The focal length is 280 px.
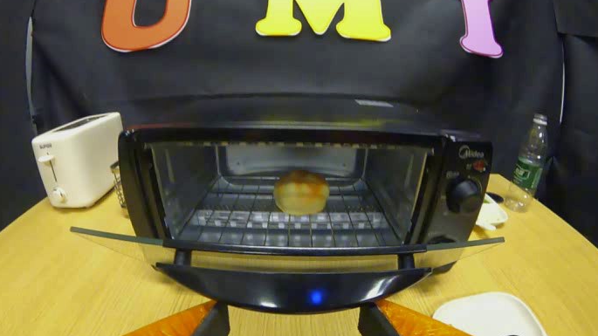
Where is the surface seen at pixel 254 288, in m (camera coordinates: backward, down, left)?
(-0.109, 0.059, 0.019)

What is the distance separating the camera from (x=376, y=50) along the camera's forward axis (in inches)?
22.14

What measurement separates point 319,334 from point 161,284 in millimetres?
177

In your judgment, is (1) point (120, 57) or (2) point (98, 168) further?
(1) point (120, 57)

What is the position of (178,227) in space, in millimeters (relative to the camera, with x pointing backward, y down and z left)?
(-268, 70, 127)

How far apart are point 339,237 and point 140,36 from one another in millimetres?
663

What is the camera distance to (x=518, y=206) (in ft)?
1.26

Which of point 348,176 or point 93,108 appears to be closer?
point 348,176

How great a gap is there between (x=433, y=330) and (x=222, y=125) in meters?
0.19

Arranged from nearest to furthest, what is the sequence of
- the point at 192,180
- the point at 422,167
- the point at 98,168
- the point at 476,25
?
the point at 422,167
the point at 192,180
the point at 98,168
the point at 476,25

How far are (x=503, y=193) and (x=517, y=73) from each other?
441mm

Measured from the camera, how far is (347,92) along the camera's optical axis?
59.2 centimetres

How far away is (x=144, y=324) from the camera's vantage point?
196 mm

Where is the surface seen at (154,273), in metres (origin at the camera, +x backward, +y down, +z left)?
(-0.266, 0.135, 0.166)

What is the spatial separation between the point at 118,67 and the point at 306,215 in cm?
61.4

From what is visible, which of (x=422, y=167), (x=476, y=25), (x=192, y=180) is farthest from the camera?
(x=476, y=25)

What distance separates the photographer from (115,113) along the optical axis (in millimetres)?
486

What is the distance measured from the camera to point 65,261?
0.826ft

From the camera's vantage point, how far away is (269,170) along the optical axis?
418 mm

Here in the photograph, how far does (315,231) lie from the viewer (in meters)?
0.29

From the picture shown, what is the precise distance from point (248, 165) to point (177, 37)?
0.41m

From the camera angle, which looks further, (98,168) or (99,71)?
(99,71)

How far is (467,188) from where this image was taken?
0.20 meters
